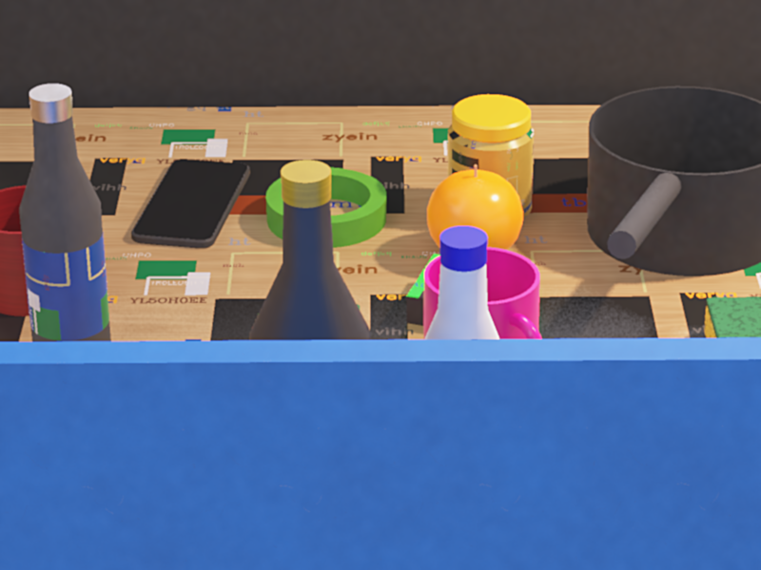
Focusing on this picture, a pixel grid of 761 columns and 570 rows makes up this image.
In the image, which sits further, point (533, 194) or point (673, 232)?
point (533, 194)

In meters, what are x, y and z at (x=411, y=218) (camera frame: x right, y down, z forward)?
(0.027, -0.057, 1.928)

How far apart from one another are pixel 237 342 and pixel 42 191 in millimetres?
572

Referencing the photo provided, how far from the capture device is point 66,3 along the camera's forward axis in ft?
6.888

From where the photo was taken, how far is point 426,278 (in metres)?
1.659

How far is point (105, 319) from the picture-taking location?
169.1cm

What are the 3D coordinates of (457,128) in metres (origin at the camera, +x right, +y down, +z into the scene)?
(0.064, -0.132, 1.880)

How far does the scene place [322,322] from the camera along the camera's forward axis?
1.366 meters

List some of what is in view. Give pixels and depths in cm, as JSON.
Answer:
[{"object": "jar", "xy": [494, 142], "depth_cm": 186.7}, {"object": "bottle", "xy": [62, 230], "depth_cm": 163.1}]

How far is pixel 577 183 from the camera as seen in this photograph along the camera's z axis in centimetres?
198.4

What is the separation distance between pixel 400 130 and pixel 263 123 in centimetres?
12.9

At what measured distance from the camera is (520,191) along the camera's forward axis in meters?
1.898

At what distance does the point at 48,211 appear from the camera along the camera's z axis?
162.7cm

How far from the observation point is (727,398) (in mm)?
1085

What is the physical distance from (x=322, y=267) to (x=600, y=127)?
1.972ft

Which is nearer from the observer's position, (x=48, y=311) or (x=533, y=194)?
(x=48, y=311)

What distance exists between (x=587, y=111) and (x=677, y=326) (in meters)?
0.399

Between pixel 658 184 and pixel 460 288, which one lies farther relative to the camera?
pixel 658 184
